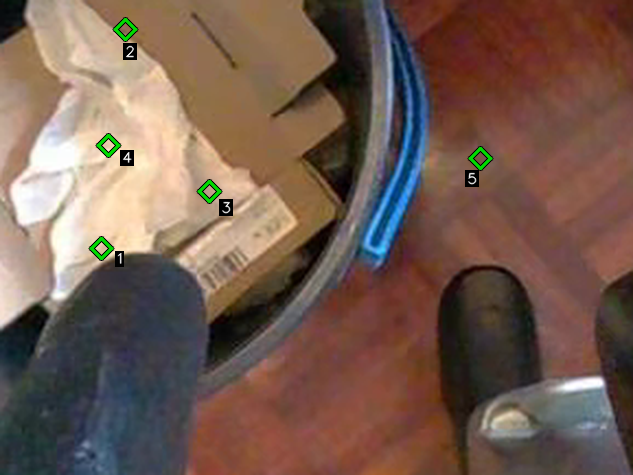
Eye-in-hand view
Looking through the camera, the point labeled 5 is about 25.1 inches away.
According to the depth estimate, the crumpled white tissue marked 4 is 19.9 inches from the camera.
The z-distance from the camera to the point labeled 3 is 19.9 inches.
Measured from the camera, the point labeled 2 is 20.0 inches away.
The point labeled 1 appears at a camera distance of 19.8 inches.
